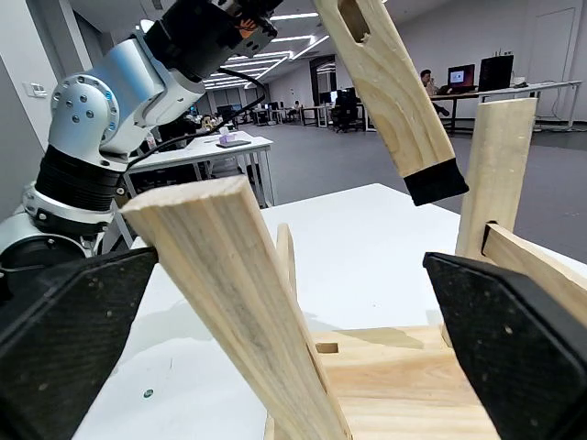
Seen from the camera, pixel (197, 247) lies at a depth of ninety-five millimetres.
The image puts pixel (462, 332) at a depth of seventy-nine millimetres.
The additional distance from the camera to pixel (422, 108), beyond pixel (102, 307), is ninety-five millimetres.
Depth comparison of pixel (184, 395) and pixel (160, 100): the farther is pixel (184, 395).
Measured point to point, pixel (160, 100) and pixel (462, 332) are two hundred fifty-five millimetres apart.
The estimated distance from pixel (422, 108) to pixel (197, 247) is one hundred fifty-two millimetres.
